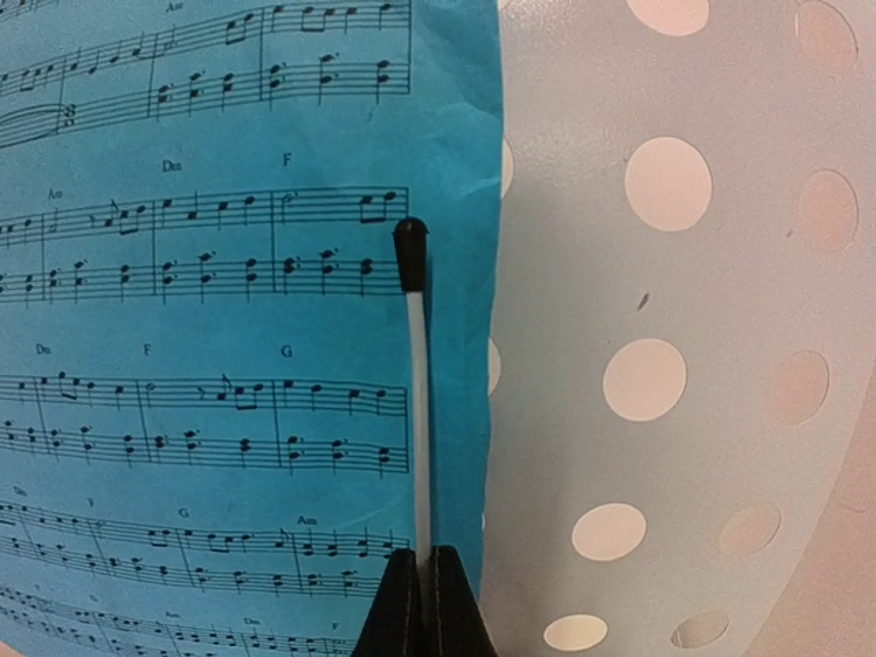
Projected onto the approach axis, the distance from the fingertips to the blue music sheet at pixel (214, 163) comes to 34 millimetres.
To reach the blue music sheet at pixel (214, 163), the hand has to go left.
In gripper coordinates, the vertical delta from the gripper's pointing axis to the blue music sheet at pixel (214, 163) is 80 millimetres up.
